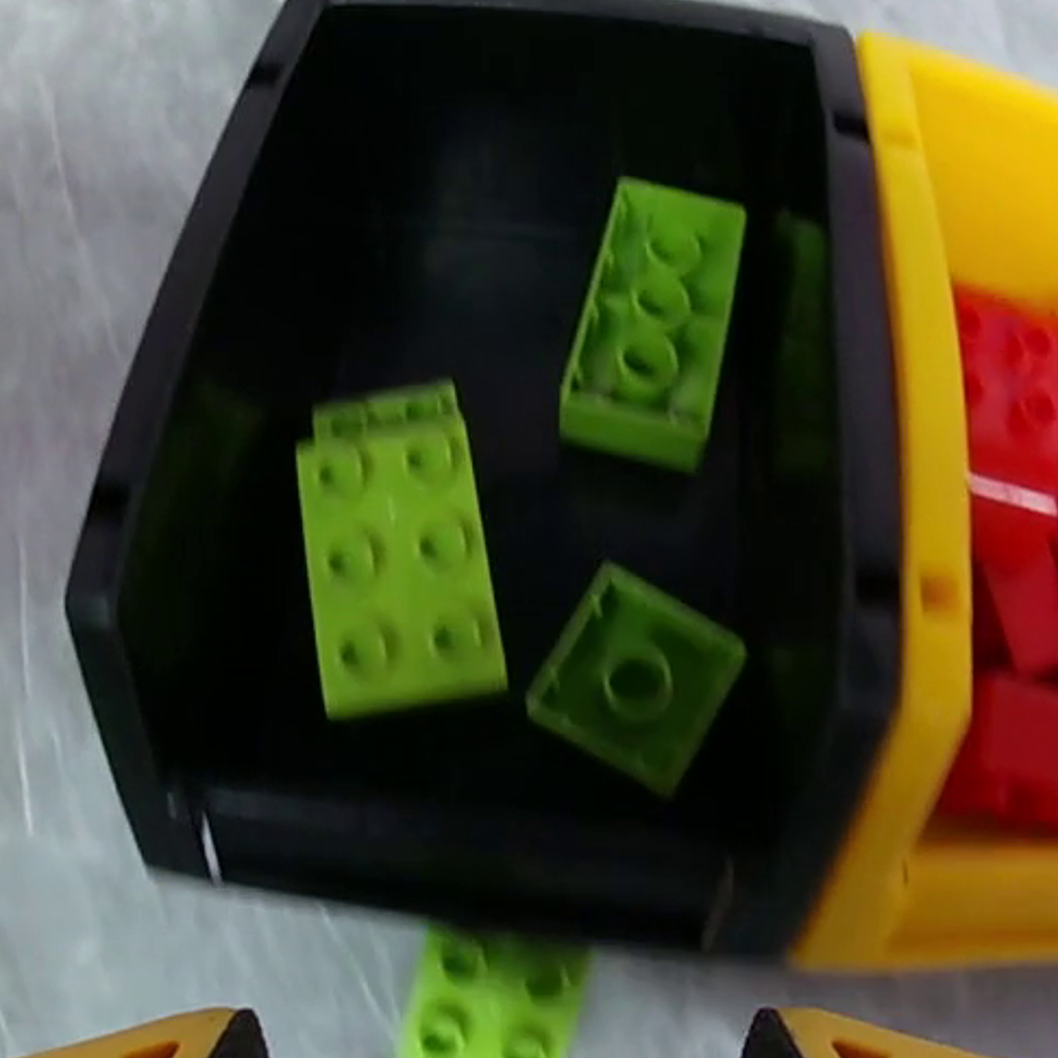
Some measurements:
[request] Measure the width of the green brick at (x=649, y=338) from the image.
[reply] Approximately 3.2 centimetres
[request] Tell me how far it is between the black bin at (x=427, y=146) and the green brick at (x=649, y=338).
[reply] Approximately 7.1 centimetres
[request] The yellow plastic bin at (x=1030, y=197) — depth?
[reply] Approximately 17.0 centimetres
